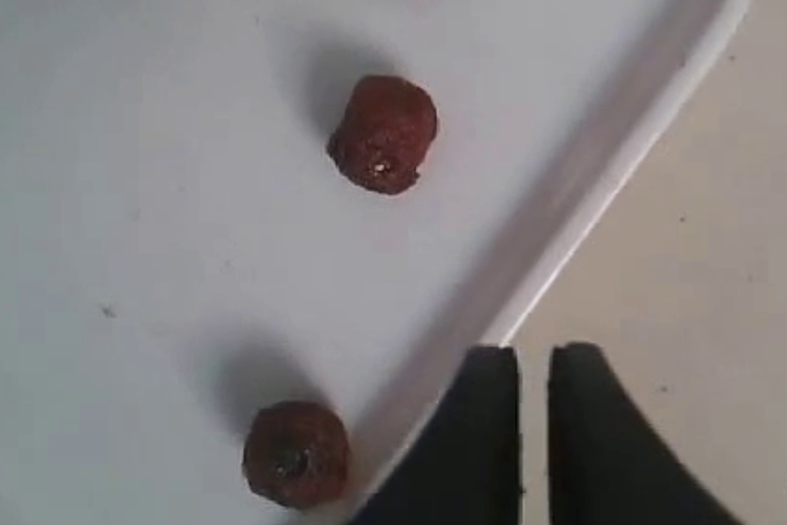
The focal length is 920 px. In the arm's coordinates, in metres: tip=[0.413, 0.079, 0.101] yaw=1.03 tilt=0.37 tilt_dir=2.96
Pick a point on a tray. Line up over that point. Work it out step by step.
Tray: at (156, 263)
Where the gripper would land: (583, 281)
Gap right in the image ≈ -0.114 m
Gap up in the image ≈ 0.001 m
Image right, in the arm's axes = (cos(yaw), sin(yaw)) = (cos(1.03), sin(1.03)) = (0.515, 0.857)
Image up, in the arm's axes = (-sin(yaw), cos(yaw)) = (-0.857, 0.515)
Move = gap right · image right + gap up · image up = -0.114 · (0.515, 0.857) + 0.001 · (-0.857, 0.515) = (-0.060, -0.097) m
New position = tip + move = (0.413, 0.079) + (-0.060, -0.097) = (0.353, -0.018) m
Distance to move = √((-0.060)² + (-0.097)²) = 0.114 m
Lined up to begin with (within 0.02 m)? 0.114 ≥ 0.02, so no
